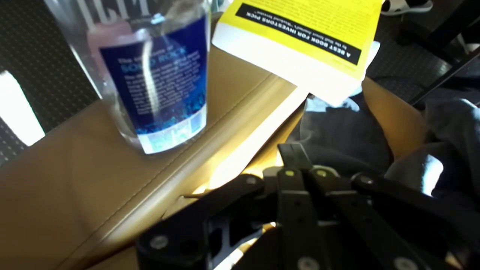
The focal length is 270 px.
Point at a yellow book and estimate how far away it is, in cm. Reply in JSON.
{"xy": [304, 38], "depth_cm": 24.7}
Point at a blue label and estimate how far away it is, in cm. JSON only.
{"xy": [157, 66], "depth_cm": 13.3}
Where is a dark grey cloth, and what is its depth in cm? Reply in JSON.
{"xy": [337, 132], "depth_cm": 49.3}
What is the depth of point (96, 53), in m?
0.125
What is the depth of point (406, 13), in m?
1.400
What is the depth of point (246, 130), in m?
0.289
